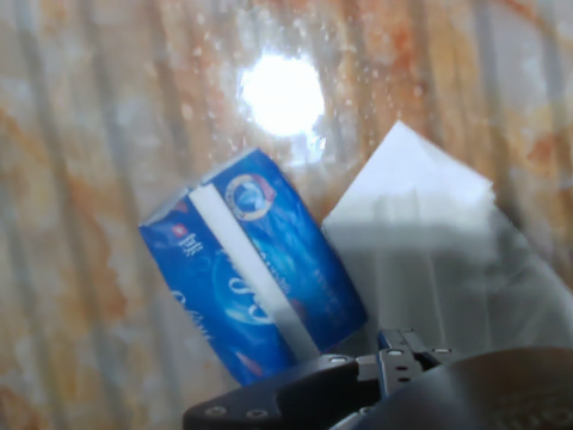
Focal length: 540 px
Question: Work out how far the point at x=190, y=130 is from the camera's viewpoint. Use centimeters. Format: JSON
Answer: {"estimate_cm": 39.3}

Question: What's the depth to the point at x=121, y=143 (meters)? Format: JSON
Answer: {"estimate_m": 0.395}

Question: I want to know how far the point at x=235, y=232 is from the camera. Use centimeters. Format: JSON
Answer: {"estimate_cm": 34.7}

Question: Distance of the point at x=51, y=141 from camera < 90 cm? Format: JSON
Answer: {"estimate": true}

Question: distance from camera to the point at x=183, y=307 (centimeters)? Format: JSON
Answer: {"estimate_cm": 37.2}

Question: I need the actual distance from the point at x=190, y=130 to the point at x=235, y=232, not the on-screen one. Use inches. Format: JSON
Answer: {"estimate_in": 3.6}

